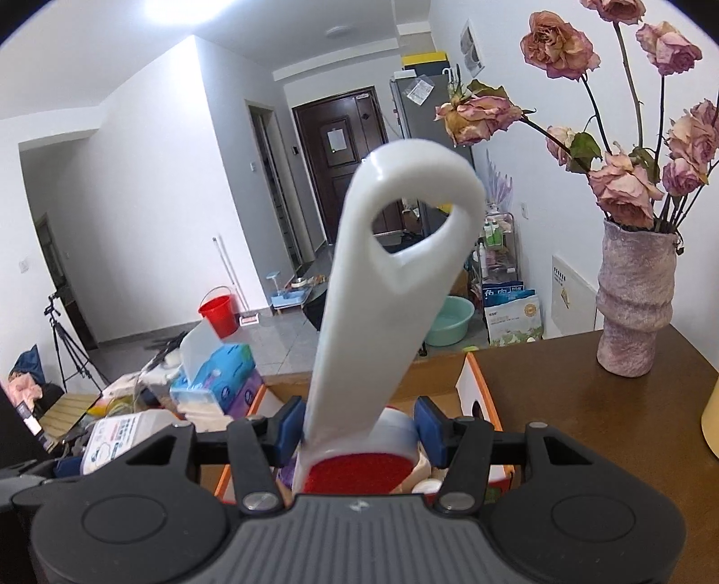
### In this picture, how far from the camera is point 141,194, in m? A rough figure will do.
2.47 m

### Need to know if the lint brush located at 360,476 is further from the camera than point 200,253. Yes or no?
no

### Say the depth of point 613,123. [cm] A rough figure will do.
56 cm

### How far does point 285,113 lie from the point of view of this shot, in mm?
3785 mm

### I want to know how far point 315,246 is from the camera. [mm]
4416 mm

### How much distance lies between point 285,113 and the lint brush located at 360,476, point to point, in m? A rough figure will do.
4.79 m

